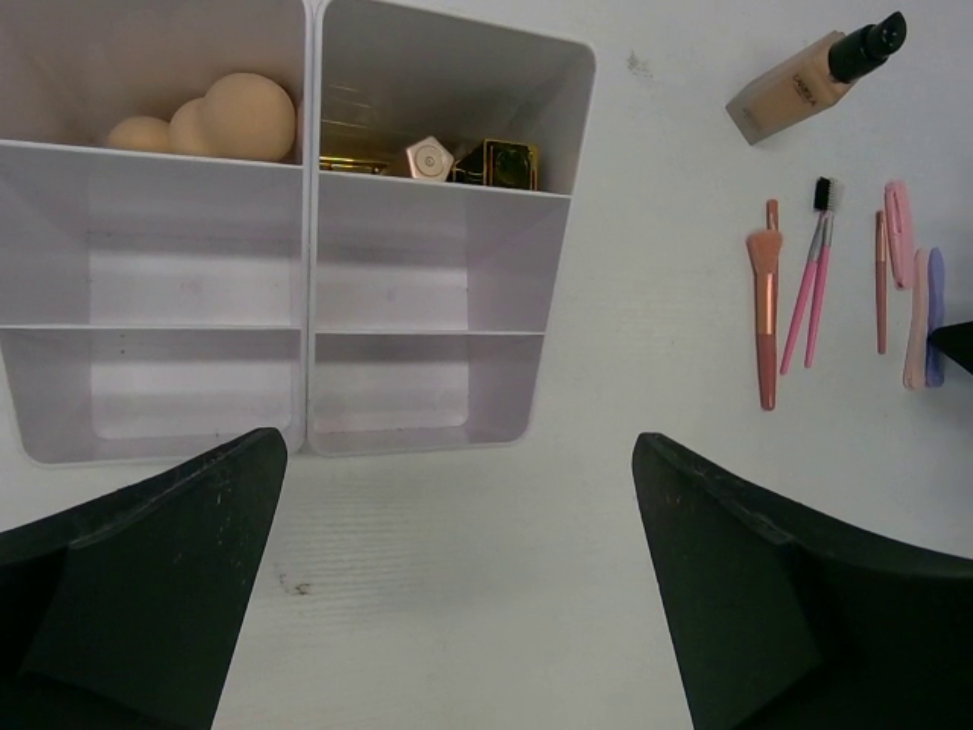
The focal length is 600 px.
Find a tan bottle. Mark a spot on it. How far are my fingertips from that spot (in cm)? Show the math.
Where the fingertips would meet: at (458, 442), depth ≈ 14.9 cm
Tan bottle: at (815, 76), depth ≈ 32.5 cm
Ahead = object depth - fingertip depth = 32.5 - 14.9 = 17.6 cm
Right of the fingertips ≈ 19.1 cm
Down from the fingertips ≈ -18.1 cm
Total distance = sqrt(ahead^2 + right^2 + down^2) = sqrt(17.6^2 + 19.1^2 + (-18.1)^2) = 31.7 cm
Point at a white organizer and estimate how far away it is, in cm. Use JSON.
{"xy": [193, 303], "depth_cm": 27.7}
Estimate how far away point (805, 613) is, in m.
0.072
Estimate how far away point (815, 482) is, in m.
0.405
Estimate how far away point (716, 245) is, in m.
0.378
